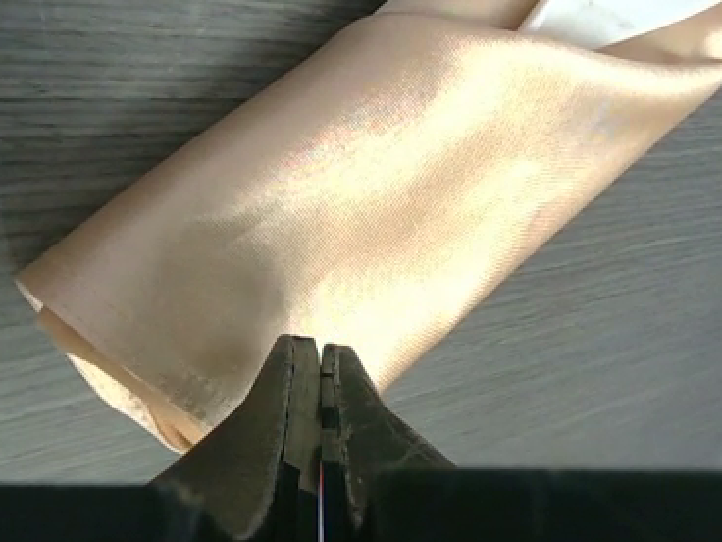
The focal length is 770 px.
The spot at pixel <303, 63> sits 15 cm from the camera.
From the viewpoint of this photo, the spot at pixel <152, 230> is 13 cm away.
The z-distance from the camera to the spot at pixel <195, 215> is 13 cm.
As far as I can tell, the spot at pixel <265, 279> is 15 cm from the camera.
The camera's distance to the spot at pixel <556, 93> comes out to 17 cm.
